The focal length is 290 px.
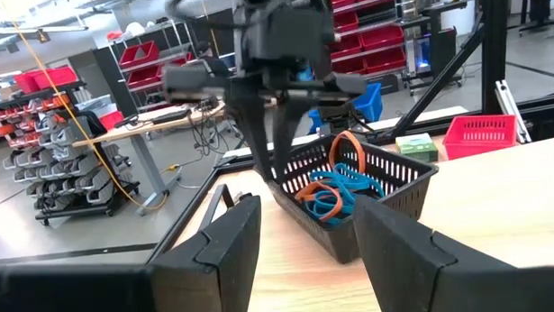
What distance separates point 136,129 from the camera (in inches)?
87.87

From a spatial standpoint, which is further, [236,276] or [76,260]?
[76,260]

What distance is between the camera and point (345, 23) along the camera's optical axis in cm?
358.7

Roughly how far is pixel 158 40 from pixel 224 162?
14.208ft

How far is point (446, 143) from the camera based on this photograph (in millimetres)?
559

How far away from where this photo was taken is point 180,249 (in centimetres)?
6.6

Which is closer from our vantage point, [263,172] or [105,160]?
[263,172]

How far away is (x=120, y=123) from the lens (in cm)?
252.0

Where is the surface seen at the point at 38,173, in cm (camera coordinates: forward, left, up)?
(265.9, 216.7, -16.0)

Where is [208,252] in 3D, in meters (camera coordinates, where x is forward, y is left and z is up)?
(0.065, 0.015, -0.022)

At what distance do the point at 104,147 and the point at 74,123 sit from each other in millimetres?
365

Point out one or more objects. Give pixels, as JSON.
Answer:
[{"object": "tray", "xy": [370, 188]}]

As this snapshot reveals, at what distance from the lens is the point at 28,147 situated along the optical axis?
2.67m

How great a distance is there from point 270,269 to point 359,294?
0.265ft

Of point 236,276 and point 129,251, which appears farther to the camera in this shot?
point 129,251

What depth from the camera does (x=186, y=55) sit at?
175.17 inches

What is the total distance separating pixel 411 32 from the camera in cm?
344.9

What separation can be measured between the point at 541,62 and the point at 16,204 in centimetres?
657.5
